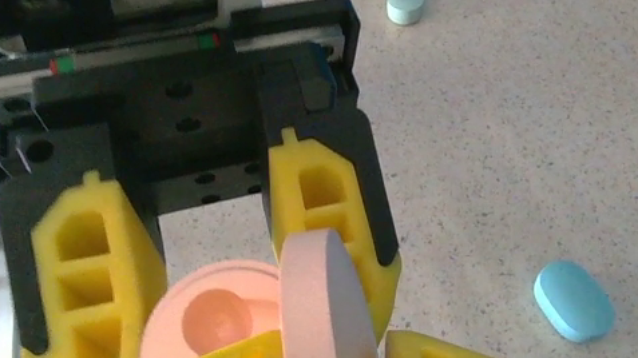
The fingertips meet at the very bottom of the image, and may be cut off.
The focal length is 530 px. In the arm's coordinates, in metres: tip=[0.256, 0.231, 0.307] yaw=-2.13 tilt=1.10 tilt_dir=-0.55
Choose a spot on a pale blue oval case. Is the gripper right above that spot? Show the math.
Pale blue oval case: pixel (575, 303)
Spot straight below the gripper: (340, 357)
Offset right in the picture: about 0.162 m
Offset up in the picture: about 0.113 m
Picture right, in the arm's axes = (cos(yaw), sin(yaw)) = (cos(-2.13), sin(-2.13)) = (-0.531, -0.848)
Picture up, in the arm's axes = (-sin(yaw), cos(yaw)) = (0.848, -0.531)
Move = offset right * picture right + offset up * picture up = 0.162 * (-0.531, -0.848) + 0.113 * (0.848, -0.531) = (0.010, -0.197) m
New position = tip + move = (0.256, 0.231) + (0.010, -0.197) = (0.266, 0.034) m
Distance to move = sqrt(0.010^2 + (-0.197)^2) = 0.197 m
Lined up (within 0.02 m)? 0.197 >= 0.02, so no
